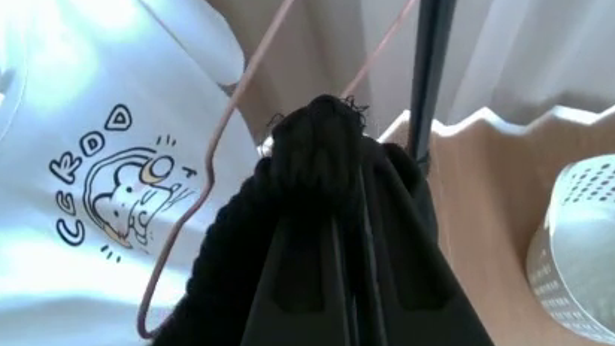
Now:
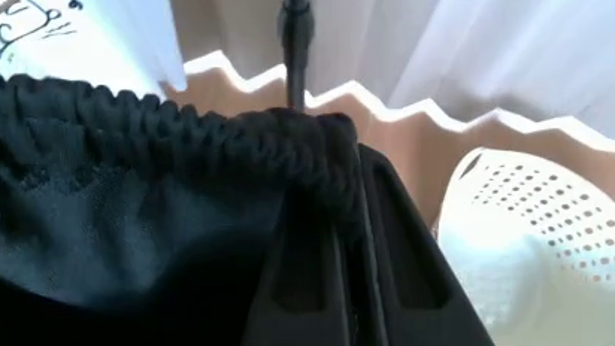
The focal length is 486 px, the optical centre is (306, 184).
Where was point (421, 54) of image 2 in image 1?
[474, 85]
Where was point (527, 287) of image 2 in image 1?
out of view
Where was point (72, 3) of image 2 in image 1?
[189, 174]
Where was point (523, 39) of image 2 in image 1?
[572, 46]
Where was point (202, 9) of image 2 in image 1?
[260, 109]
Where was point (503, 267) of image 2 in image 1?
[614, 256]
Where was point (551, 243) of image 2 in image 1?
out of view
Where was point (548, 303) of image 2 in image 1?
out of view
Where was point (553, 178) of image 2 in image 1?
out of view
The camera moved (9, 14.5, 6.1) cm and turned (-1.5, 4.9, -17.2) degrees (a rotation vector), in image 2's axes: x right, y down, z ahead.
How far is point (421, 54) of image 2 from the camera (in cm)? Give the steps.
In image 1: (474, 85)
Lens distortion: small
Corrected for the turn = (474, 85) rotated by (1.5, -4.9, 17.2) degrees = (453, 122)
Shift in y = 122 - 54 = 68 px
Pixels from centre = 122 - 184 = -62 px
Depth = (focal length * move down - pixels from centre * move ahead) / shift = (486 * 14.5 - (-62) * 6.1) / 68 = (7047 - (-378.2)) / 68 = 7425.2 / 68 = 109.2 cm
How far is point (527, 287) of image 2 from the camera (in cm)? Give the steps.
In image 1: out of view, so can't triangulate
Estimated depth: about 119.7 cm
